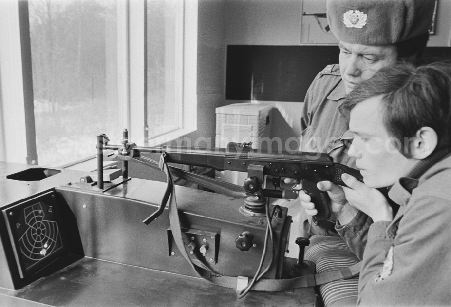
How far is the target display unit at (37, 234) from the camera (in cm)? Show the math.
Edges: (26, 200), (45, 268)
Physical size ≈ 19.3 cm
Apparent size = √((45 - 26)² + (268 - 200)²) = 71 px
Focal length ≈ 380 px
Distance = focal length × physical size / apparent size = 380 × 19.3 / 71 = 103.3 cm
